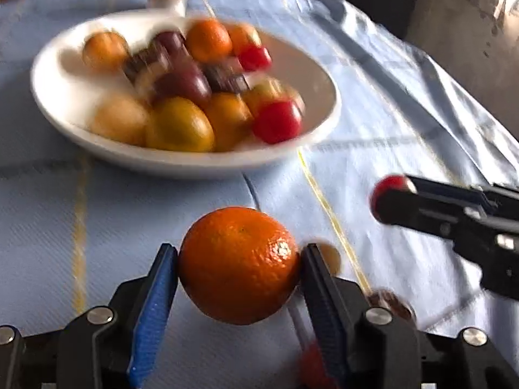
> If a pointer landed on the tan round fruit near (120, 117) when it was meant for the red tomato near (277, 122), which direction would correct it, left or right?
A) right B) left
A
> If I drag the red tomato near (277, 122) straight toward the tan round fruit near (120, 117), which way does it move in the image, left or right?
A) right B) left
B
